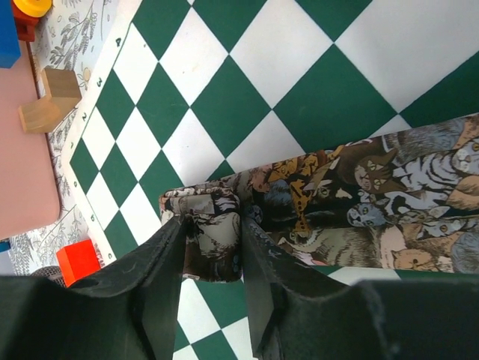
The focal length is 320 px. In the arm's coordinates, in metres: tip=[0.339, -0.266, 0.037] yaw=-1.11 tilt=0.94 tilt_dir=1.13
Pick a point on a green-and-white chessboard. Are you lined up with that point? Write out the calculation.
Green-and-white chessboard: at (237, 84)
Where the gripper would land if it went straight down: (243, 212)
Offset right in the picture ≈ -0.003 m
Offset up in the picture ≈ 0.064 m
Picture right, in the arm's axes = (cos(yaw), sin(yaw)) = (cos(-1.11), sin(-1.11)) = (0.445, -0.896)
Picture up, in the arm's axes = (-sin(yaw), cos(yaw)) = (0.896, 0.445)
Move = offset right · picture right + offset up · picture up = -0.003 · (0.445, -0.896) + 0.064 · (0.896, 0.445) = (0.056, 0.031) m
New position = tip + move = (0.339, -0.266) + (0.056, 0.031) = (0.395, -0.235) m
Length of the move = √(0.056² + 0.031²) = 0.064 m
Lined up (within 0.02 m)? 0.064 ≥ 0.02, so no
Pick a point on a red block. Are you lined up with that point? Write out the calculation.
Red block: at (78, 264)
Where the gripper would land if it went straight down: (243, 212)
Offset right in the picture ≈ -0.165 m
Offset up in the picture ≈ -0.076 m
Picture right, in the arm's axes = (cos(yaw), sin(yaw)) = (cos(-1.11), sin(-1.11)) = (0.445, -0.896)
Picture up, in the arm's axes = (-sin(yaw), cos(yaw)) = (0.896, 0.445)
Move = offset right · picture right + offset up · picture up = -0.165 · (0.445, -0.896) + (-0.076) · (0.896, 0.445) = (-0.142, 0.114) m
New position = tip + move = (0.339, -0.266) + (-0.142, 0.114) = (0.197, -0.152) m
Length of the move = √((-0.142)² + 0.114²) = 0.182 m
Lined up (within 0.02 m)? 0.182 ≥ 0.02, so no
